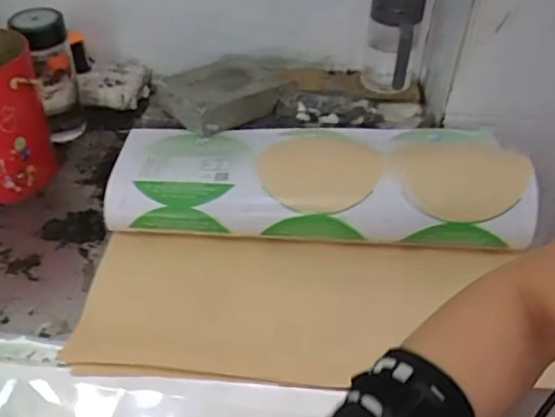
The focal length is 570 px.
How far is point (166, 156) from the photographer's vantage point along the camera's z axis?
2.435 feet

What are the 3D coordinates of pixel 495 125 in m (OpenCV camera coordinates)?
(0.301, -0.114, 0.830)

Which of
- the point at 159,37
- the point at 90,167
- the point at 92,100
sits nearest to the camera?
the point at 90,167

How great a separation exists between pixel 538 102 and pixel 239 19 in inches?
18.86

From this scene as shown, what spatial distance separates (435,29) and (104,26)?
61.5 cm

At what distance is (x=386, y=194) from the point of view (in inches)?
26.20

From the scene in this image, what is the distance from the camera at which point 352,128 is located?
2.694 ft

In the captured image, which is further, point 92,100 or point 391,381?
point 92,100

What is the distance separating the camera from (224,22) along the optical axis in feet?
3.23

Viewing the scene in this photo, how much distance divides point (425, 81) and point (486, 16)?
0.791ft

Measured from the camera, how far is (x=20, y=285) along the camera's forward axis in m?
0.64

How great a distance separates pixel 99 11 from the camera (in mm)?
1076

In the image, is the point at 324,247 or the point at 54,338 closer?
the point at 54,338

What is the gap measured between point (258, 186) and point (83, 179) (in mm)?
285

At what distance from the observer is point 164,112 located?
84.9 cm

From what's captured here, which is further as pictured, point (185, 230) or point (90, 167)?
point (90, 167)

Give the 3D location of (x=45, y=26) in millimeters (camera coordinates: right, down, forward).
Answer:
(-314, -246, 761)

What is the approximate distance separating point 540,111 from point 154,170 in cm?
53.0

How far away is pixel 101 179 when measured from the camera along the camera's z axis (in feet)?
2.69

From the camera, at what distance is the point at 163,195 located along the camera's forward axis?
68.7 centimetres

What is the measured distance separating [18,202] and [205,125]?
0.905 feet

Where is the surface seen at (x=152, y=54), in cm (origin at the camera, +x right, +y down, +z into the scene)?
(-25.5, -31.3, 116.2)

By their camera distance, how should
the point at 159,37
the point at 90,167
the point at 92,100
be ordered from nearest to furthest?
1. the point at 90,167
2. the point at 92,100
3. the point at 159,37
